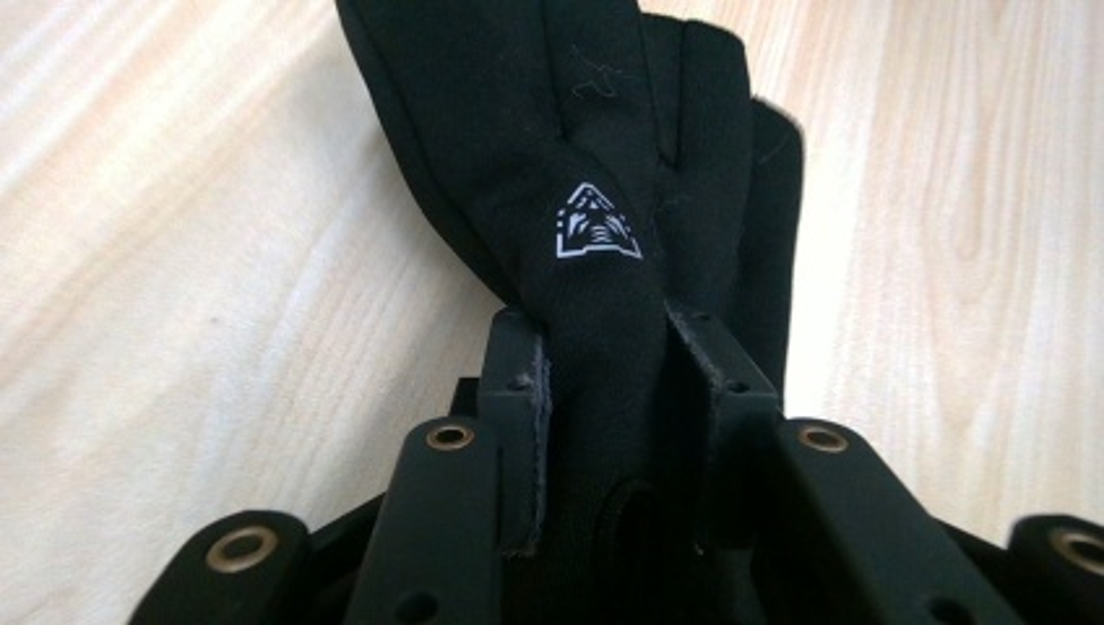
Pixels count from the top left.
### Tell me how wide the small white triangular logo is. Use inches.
0.5 in.

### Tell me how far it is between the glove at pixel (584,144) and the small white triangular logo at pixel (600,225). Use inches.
1.0 in.

